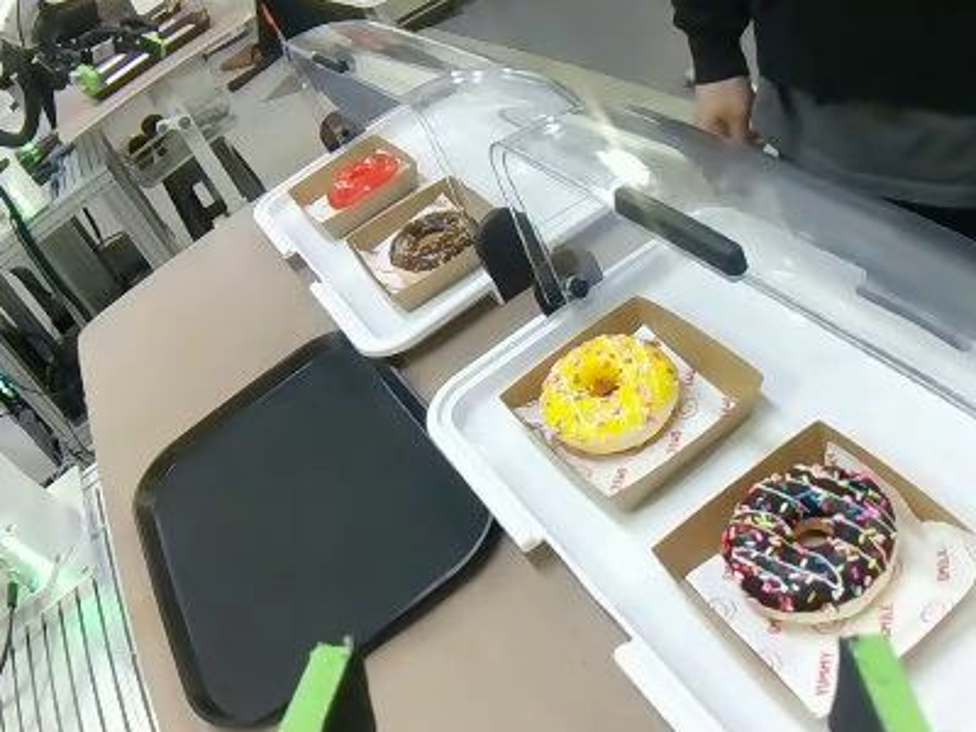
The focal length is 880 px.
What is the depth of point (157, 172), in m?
2.317
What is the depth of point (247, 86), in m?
3.573
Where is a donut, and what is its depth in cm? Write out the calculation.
Location: (813, 533)
Edge pixels: (723, 542), (896, 542)
Size in pixels = 896 - 723 = 173 px
True size: about 9.2 cm
Distance from the camera = focal length * true size / size in pixels = 880 * 9.2 / 173 = 46.8 cm
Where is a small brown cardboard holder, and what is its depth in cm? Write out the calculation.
Location: (721, 394)
Edge pixels: (560, 460), (706, 334)
Size in pixels = sqrt((706 - 560)^2 + (460 - 334)^2) = 193 px
True size: about 13.0 cm
Distance from the camera = focal length * true size / size in pixels = 880 * 13.0 / 193 = 59.3 cm
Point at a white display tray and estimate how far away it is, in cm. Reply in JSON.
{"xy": [747, 728], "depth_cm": 41.9}
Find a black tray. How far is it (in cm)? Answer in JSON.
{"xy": [303, 516], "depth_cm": 65.7}
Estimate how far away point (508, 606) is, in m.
0.532
